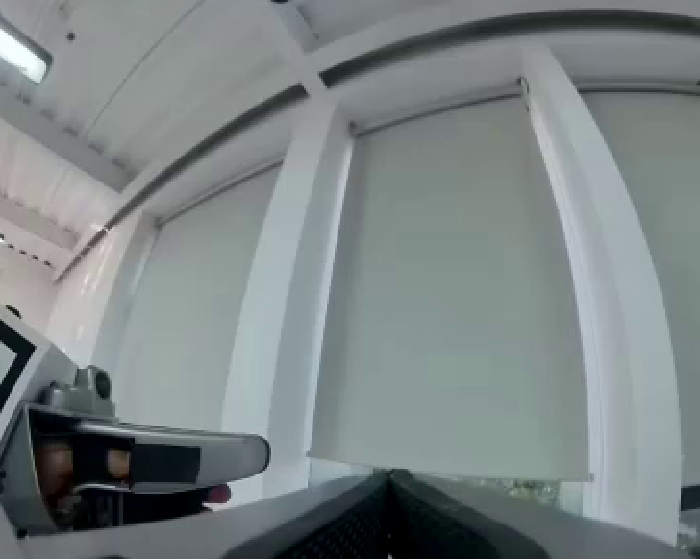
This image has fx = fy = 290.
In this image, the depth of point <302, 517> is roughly 2.4 inches.
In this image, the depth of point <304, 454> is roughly 29.3 inches.
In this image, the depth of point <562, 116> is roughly 25.6 inches.
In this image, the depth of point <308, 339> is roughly 34.2 inches.
